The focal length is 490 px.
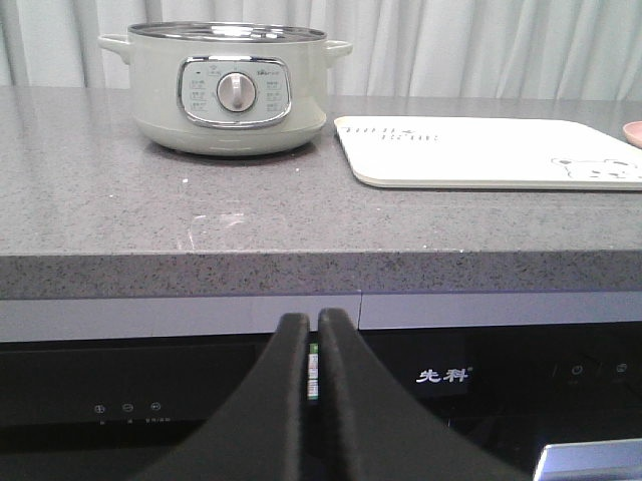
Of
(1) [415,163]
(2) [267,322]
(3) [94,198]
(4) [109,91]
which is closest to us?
(2) [267,322]

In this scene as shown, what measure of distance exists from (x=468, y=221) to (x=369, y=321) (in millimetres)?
127

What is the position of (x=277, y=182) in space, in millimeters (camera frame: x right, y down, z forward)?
(-34, -39, 523)

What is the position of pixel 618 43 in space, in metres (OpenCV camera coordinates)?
(0.621, -0.355, 1.006)

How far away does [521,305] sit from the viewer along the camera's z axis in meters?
0.446

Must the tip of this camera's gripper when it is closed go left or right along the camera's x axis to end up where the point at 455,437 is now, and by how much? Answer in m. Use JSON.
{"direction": "right", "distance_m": 0.020}

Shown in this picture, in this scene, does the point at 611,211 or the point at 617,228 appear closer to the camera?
the point at 617,228

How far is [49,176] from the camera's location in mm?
512

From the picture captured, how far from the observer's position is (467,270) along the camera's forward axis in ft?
1.348

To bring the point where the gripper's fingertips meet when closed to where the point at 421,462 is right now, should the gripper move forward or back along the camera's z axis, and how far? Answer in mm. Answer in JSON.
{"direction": "back", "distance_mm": 60}

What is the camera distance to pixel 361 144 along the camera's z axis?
65.0cm

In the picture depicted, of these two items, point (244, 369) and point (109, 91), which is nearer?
point (244, 369)

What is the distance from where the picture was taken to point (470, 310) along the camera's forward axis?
443 mm

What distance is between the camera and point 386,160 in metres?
0.588

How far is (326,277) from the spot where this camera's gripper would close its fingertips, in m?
0.284

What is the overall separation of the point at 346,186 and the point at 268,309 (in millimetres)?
165

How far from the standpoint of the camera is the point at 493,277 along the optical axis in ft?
1.365

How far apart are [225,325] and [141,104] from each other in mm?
288

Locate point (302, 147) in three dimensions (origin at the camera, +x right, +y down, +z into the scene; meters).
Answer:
(-0.010, -0.092, 0.635)

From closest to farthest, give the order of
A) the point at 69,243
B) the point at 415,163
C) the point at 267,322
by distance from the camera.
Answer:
the point at 69,243 → the point at 267,322 → the point at 415,163

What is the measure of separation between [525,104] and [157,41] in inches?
28.34

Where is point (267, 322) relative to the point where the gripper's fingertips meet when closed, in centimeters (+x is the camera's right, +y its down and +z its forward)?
(-3.7, 5.9, 30.7)

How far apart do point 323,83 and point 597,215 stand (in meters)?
0.330

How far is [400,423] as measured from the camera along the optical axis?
71mm

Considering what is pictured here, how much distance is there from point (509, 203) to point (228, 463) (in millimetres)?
483

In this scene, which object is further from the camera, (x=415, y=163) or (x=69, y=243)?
(x=415, y=163)

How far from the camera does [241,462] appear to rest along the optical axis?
0.061 metres
